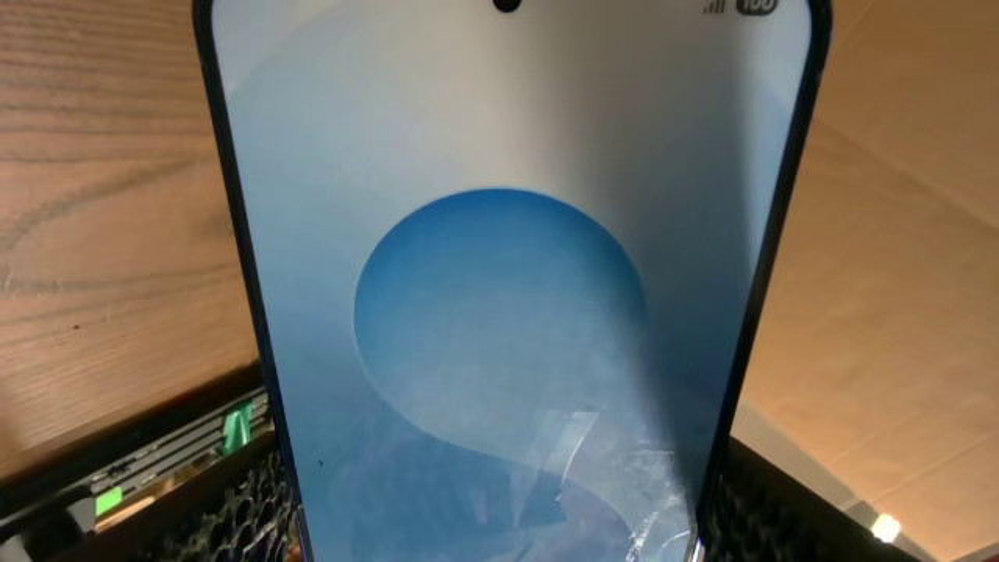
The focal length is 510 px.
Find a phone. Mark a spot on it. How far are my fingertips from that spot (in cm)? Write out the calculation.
Where the fingertips would meet: pixel (498, 461), depth ≈ 9.5 cm
Phone: pixel (511, 161), depth ≈ 6.9 cm
Forward = object depth - fingertip depth = 6.9 - 9.5 = -2.6 cm
Right of the fingertips ≈ 0.2 cm
Down from the fingertips ≈ -5.0 cm
Total distance = √(forward² + right² + down²) = √((-2.6)² + 0.2² + (-5.0)²) = 5.6 cm
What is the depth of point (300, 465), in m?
0.090
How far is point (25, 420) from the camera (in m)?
0.266
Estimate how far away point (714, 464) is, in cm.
8.5
